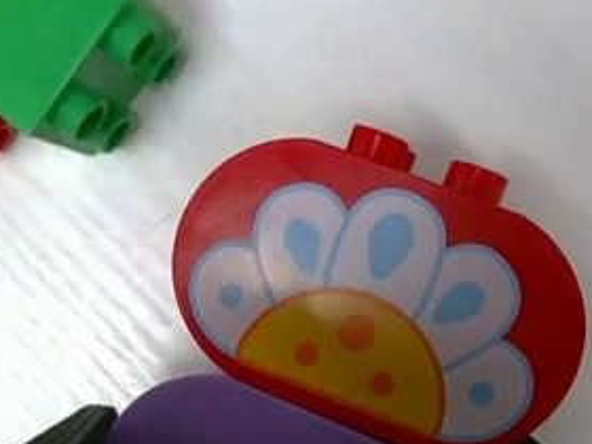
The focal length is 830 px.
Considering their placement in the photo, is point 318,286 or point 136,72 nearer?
point 318,286

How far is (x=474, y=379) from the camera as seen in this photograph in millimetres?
119

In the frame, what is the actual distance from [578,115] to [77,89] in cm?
9.8

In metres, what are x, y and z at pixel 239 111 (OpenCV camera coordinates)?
(-0.011, -0.022, 0.176)

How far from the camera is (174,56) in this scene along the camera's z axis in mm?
170

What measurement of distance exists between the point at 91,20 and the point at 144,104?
0.031 m

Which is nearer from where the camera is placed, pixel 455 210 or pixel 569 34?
pixel 455 210

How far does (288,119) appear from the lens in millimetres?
176

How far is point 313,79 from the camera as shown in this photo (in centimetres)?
17.6

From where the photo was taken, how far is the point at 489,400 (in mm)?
119

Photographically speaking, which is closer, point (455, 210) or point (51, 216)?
point (455, 210)

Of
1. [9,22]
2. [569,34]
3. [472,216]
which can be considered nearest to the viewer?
[472,216]

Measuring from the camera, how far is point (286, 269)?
0.126 m

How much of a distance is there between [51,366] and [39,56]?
6.6 cm

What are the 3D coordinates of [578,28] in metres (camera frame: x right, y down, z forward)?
(0.057, -0.039, 0.172)

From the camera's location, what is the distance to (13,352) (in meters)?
0.178

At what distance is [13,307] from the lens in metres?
0.178

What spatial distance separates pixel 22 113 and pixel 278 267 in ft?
0.185

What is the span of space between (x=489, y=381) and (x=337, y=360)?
0.074 feet

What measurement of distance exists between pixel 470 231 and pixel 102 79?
76 mm

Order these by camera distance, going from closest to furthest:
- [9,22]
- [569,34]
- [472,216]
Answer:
1. [472,216]
2. [9,22]
3. [569,34]

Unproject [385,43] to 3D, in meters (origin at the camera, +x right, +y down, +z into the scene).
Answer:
(0.018, -0.036, 0.175)

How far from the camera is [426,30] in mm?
174
